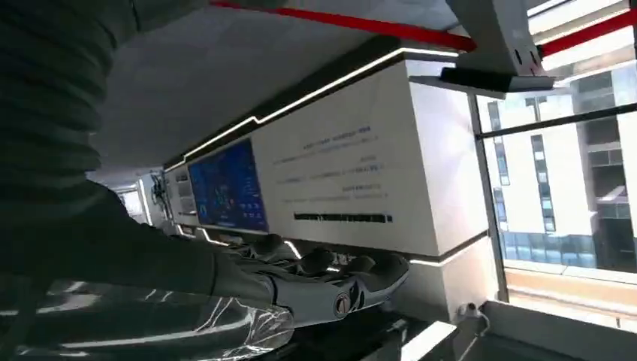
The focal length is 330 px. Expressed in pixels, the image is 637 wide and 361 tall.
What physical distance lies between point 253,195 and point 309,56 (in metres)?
2.663

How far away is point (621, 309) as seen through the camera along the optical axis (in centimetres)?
286.7

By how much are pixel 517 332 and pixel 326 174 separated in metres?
2.517

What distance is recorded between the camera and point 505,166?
3.410 m

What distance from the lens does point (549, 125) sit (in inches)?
120.35

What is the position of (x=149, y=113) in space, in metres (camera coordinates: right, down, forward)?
(-2.019, -0.834, 3.857)

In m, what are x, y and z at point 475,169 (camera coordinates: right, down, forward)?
(1.680, -0.144, 3.467)

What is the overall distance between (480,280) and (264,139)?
10.965 feet

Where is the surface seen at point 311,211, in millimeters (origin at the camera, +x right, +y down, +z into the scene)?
(-99, 372, 4233)

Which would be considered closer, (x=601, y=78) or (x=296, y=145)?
(x=601, y=78)

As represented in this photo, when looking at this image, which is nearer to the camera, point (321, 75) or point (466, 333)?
point (466, 333)

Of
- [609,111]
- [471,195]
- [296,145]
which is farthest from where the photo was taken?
[296,145]

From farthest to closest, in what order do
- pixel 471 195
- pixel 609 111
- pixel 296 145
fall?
pixel 296 145
pixel 471 195
pixel 609 111

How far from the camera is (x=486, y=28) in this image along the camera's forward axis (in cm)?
94.0

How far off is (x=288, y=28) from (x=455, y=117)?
1880 millimetres

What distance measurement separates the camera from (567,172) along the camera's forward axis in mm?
3012

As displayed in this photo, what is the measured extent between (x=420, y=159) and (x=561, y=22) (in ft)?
5.638

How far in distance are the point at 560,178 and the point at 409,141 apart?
1518 mm

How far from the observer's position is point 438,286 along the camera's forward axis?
115.34 inches

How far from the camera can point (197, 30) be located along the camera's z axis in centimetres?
232.5

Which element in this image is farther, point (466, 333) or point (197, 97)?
point (197, 97)

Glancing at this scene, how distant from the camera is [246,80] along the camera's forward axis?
3.552 metres

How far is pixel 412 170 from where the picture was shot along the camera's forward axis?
2.971 m
